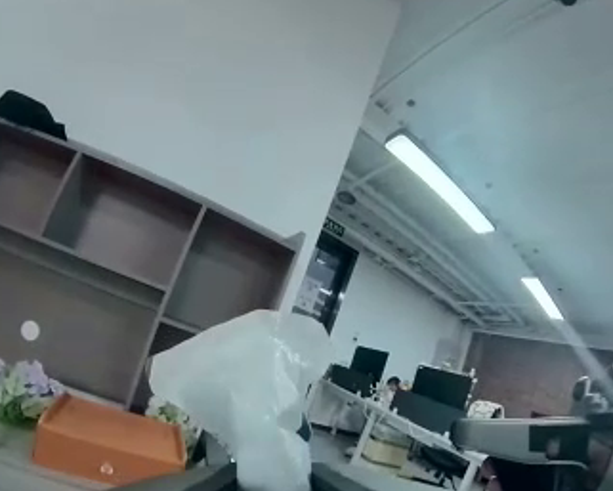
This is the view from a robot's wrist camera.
- closer to viewer the spot at pixel (430, 115) vs the spot at pixel (228, 362): the spot at pixel (228, 362)
- closer to viewer the spot at pixel (149, 167) vs the spot at pixel (340, 428): the spot at pixel (149, 167)
- closer to viewer the spot at pixel (317, 300) vs the spot at pixel (411, 218): the spot at pixel (411, 218)
- range to the spot at pixel (407, 388): 251 cm
- the spot at pixel (411, 218) distance from the spot at pixel (228, 362): 340 cm
- line length the spot at pixel (317, 300) to the spot at pixel (340, 428): 189 cm
